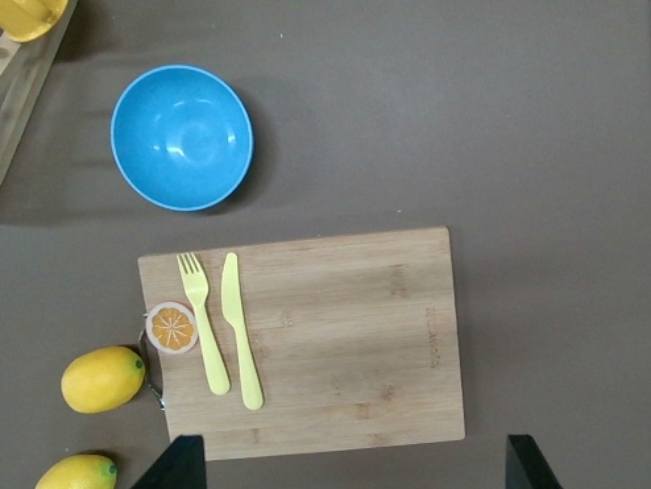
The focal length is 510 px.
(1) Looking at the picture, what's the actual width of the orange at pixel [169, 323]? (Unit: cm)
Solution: 5.5 centimeters
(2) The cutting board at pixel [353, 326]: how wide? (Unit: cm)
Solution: 32.3 centimeters
